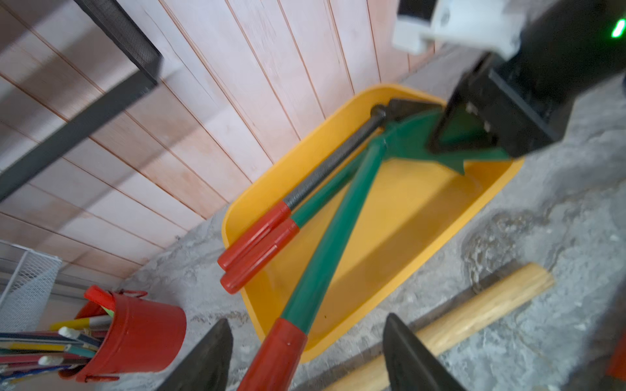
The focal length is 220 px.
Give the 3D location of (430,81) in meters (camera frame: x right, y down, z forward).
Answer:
(0.232, -0.209, 0.413)

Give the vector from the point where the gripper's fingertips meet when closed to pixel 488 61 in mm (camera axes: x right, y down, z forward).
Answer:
(114, -133, 43)

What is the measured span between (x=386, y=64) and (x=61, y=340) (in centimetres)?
64.4

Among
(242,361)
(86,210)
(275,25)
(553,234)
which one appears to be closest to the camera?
(553,234)

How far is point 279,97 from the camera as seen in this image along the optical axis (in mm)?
409

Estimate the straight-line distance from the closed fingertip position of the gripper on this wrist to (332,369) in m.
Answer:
0.208

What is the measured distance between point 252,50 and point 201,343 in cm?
38.8

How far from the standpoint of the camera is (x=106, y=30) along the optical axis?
0.559ft

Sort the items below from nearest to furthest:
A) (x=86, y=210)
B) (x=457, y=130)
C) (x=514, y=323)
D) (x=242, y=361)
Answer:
(x=457, y=130), (x=514, y=323), (x=242, y=361), (x=86, y=210)

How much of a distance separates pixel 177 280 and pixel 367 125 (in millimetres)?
437

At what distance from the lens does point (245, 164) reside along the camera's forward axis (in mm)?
463

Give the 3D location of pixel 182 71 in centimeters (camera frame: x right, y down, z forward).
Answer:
(-18.9, -18.2, 33.1)

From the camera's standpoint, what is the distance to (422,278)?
26.3cm

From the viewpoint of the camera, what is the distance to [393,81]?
1.474ft

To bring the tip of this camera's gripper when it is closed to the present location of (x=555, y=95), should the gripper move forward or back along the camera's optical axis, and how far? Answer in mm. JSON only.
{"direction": "forward", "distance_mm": 31}

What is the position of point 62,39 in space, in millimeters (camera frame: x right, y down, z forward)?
(-298, -184, 267)

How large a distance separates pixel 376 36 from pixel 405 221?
0.332m

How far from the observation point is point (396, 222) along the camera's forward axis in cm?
30.5

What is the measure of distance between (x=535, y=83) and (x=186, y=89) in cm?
40.4

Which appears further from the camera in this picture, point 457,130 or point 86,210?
point 86,210

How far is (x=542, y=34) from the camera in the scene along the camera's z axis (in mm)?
123

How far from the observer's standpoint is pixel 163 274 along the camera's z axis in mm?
446

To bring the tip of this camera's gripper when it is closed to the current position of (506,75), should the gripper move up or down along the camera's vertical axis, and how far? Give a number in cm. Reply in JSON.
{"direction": "up", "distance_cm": 12.2}

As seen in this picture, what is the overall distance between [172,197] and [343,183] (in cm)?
35.2

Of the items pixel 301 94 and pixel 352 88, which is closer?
pixel 301 94

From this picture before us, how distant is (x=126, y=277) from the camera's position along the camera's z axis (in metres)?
0.514

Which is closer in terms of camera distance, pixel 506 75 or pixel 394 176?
pixel 506 75
